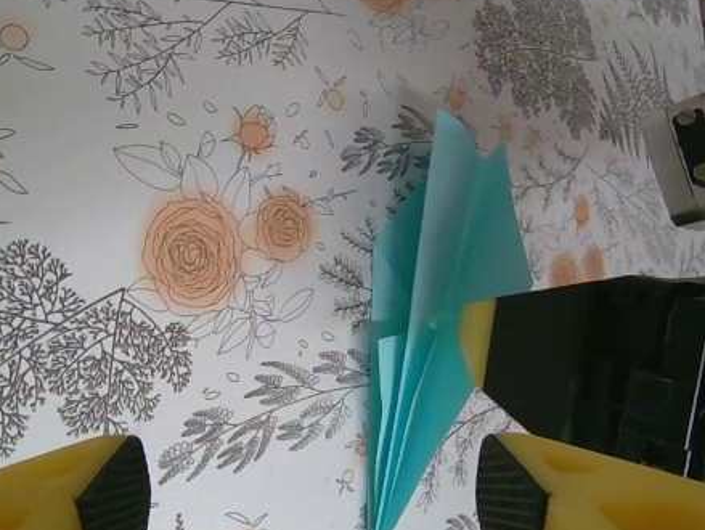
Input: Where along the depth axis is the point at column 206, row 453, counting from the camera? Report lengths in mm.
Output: Somewhere near 215 millimetres.
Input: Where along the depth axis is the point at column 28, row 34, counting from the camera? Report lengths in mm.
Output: Somewhere near 180 millimetres.
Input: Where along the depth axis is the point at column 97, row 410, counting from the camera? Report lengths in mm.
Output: Somewhere near 189 millimetres.
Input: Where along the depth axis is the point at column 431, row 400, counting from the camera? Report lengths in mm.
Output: Somewhere near 281 millimetres.
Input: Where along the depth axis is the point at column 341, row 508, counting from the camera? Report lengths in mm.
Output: Somewhere near 257 millimetres.
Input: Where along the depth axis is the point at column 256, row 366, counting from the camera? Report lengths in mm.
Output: Somewhere near 232 millimetres.
